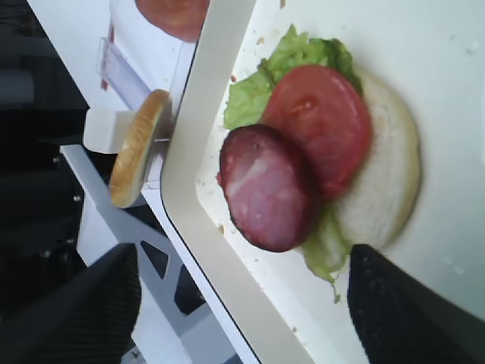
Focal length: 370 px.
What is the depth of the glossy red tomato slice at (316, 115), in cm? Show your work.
Actual size ≈ 4.9 cm
Edge pixels: (285, 75), (358, 169)
Apparent size = sqrt((358 - 285)^2 + (169 - 75)^2) = 119 px
Depth = focal length * actual size / apparent size = 370 * 4.9 / 119 = 15.2 cm
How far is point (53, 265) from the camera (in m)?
0.477
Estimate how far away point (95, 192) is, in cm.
40.8
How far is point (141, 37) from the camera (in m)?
0.318
